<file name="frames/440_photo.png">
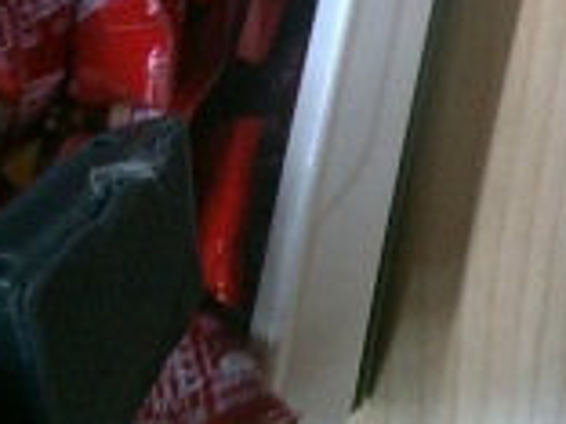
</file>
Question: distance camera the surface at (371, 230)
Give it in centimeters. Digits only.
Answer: 13

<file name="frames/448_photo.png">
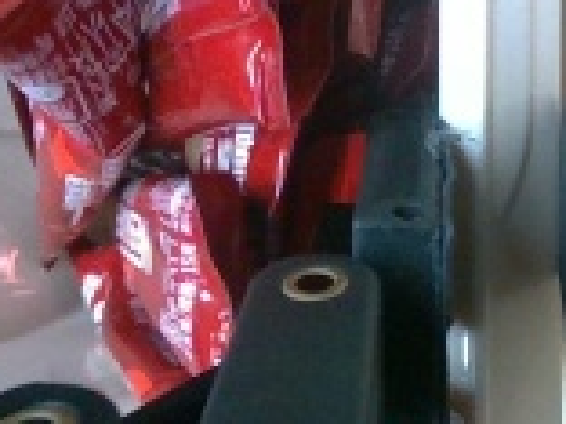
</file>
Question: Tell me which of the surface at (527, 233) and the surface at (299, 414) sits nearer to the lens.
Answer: surface at (299, 414)

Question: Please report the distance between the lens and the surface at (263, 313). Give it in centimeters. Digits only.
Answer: 7

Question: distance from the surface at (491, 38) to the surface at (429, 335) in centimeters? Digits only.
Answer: 4

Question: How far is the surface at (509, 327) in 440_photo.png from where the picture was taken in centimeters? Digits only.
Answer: 16

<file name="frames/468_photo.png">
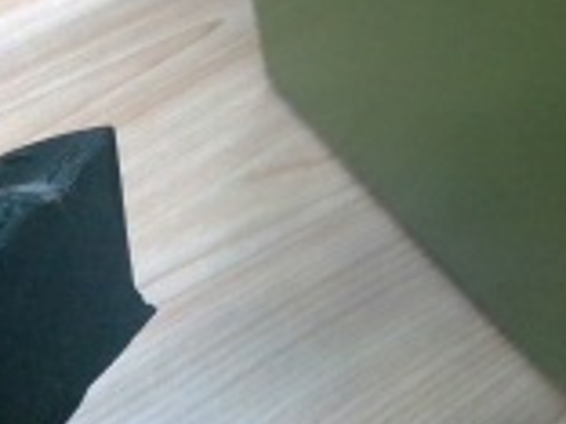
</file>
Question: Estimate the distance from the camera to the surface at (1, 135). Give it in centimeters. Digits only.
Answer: 23

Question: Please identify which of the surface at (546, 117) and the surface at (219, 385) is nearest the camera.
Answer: surface at (546, 117)

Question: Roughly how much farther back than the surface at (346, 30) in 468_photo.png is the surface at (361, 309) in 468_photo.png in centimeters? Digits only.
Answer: 3

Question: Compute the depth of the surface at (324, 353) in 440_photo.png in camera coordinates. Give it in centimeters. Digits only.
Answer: 13

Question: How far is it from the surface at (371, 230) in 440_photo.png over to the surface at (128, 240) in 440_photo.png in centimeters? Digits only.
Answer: 6

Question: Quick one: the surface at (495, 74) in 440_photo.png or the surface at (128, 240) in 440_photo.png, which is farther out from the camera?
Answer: surface at (495, 74) in 440_photo.png

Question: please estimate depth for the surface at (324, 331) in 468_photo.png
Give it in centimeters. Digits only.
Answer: 19

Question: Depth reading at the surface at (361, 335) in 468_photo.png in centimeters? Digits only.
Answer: 19

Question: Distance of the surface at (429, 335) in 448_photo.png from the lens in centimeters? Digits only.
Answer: 8

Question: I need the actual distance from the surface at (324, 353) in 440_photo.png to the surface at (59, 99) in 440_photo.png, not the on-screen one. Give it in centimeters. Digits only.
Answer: 6

